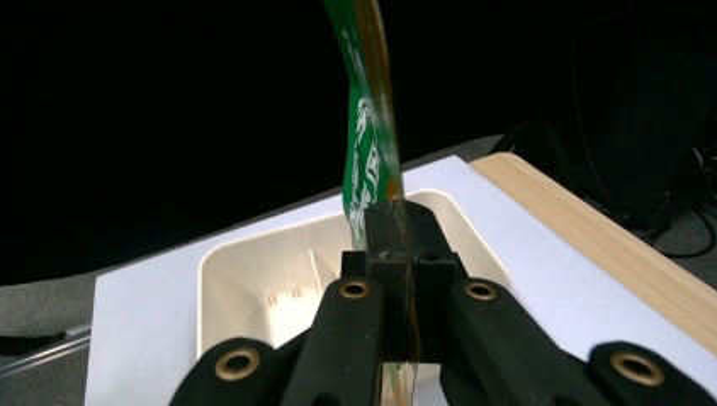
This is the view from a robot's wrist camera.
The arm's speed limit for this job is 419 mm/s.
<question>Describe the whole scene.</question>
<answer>A black gripper holds a shiny green packet with white lettering upright above an off-white plastic container. The container sits on a white surface with a light wood-coloured strip to the right. The background is very dark, with some grey floor and cables visible.</answer>
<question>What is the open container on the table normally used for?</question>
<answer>Holding small items</answer>
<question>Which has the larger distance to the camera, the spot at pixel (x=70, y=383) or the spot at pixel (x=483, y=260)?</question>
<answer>the spot at pixel (x=70, y=383)</answer>
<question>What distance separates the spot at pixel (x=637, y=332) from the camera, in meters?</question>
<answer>0.336 m</answer>
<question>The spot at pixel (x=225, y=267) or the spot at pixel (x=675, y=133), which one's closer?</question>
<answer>the spot at pixel (x=225, y=267)</answer>
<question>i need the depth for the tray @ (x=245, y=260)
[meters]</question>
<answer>0.346 m</answer>
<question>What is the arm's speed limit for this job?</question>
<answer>419 mm/s</answer>
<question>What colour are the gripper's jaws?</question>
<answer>Black</answer>
